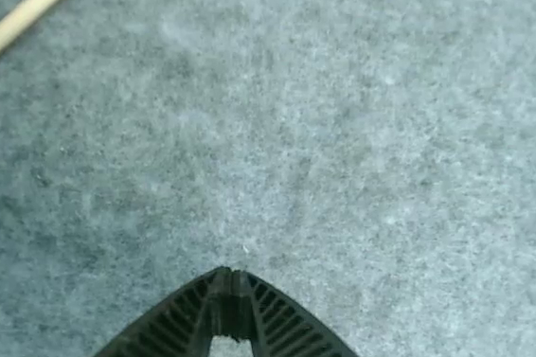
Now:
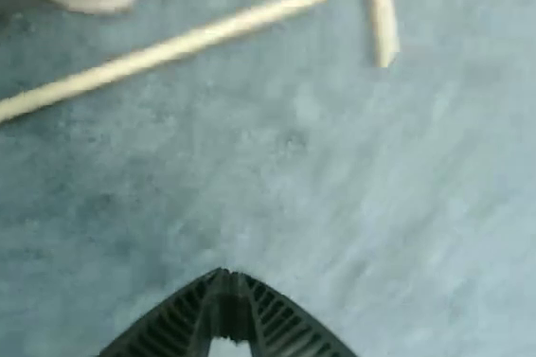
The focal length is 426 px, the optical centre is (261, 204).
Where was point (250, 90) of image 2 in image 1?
[110, 36]
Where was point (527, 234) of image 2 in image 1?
[471, 83]
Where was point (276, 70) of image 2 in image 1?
[130, 4]
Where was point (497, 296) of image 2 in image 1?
[454, 161]
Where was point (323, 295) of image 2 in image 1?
[261, 224]
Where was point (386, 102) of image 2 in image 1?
out of view
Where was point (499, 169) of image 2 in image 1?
[418, 22]
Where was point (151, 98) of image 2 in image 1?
[7, 84]
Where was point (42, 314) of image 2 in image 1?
out of view
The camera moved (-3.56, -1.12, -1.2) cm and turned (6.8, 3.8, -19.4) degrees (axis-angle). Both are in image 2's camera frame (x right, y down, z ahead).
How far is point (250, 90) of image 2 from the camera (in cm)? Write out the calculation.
Match in image 1: (110, 36)
Lens distortion: small
With the camera's turn undone = (110, 36) rotated by (-6.8, -3.8, 19.4) degrees = (141, 45)
Parallax in x = 141 - 250 = -109 px
Pixels from centre = 141 - 261 = -120 px
Depth = (focal length * move right - pixels from centre * move ahead) / parallax = (426 * (-3.56) - (-120) * (-1.2)) / (-109) = (-1516.56 - 144) / (-109) = -1660.56 / (-109) = 15.2 cm
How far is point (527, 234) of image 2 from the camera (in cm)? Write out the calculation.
Match in image 1: (471, 83)
Lens distortion: small
With the camera's turn undone = (471, 83) rotated by (-6.8, -3.8, 19.4) degrees = (453, 206)
Parallax in x = 453 - 527 = -74 px
Pixels from centre = 453 - 261 = 192 px
Depth = (focal length * move right - pixels from centre * move ahead) / parallax = (426 * (-3.56) - 192 * (-1.2)) / (-74) = (-1516.56 - (-230.4)) / (-74) = -1286.16 / (-74) = 17.4 cm
